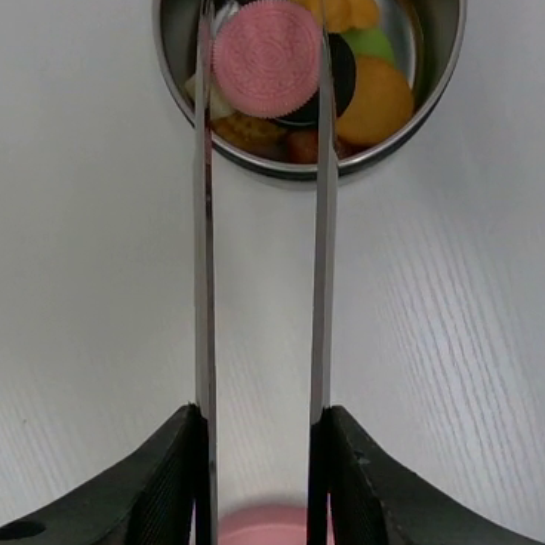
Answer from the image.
**Question:** Compute the distance between the fingertips and the steel lunch box at (442, 64). Use a full sentence.
**Answer:** The steel lunch box at (442, 64) is located 15.9 cm from the end effector's fingertips.

